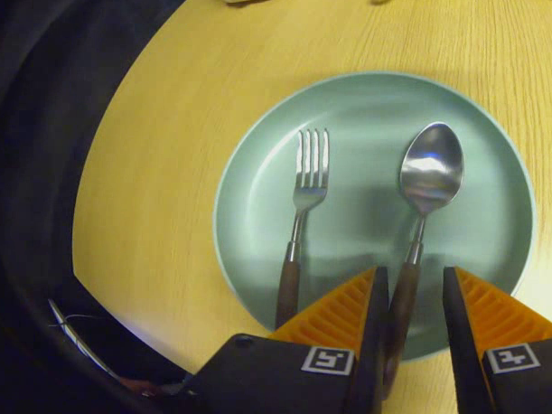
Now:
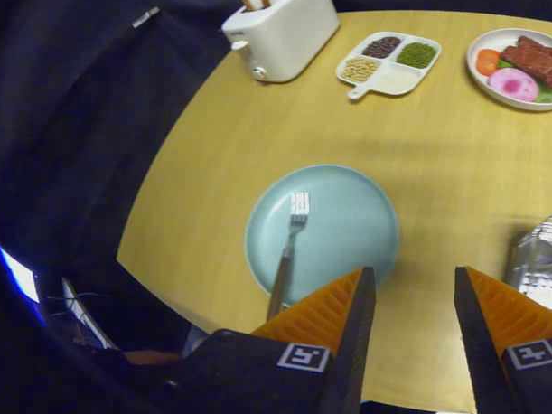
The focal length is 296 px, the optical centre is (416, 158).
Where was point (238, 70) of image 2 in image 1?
[204, 2]
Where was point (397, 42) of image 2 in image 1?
out of view
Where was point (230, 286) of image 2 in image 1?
[208, 311]
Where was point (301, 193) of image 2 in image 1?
[314, 134]
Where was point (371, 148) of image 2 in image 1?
[421, 54]
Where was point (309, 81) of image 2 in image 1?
out of view
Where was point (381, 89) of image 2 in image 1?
out of view
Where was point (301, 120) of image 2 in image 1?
[297, 33]
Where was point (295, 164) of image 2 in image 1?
[294, 88]
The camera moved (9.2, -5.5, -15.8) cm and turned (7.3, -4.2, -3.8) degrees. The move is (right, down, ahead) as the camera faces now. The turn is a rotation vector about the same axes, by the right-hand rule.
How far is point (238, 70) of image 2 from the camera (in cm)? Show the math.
In image 1: (204, 2)
Lens distortion: too large to triangulate
Depth by eye ~ 59.1 cm
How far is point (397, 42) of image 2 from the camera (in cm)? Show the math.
In image 1: out of view, so can't triangulate
Depth by eye ~ 52.9 cm
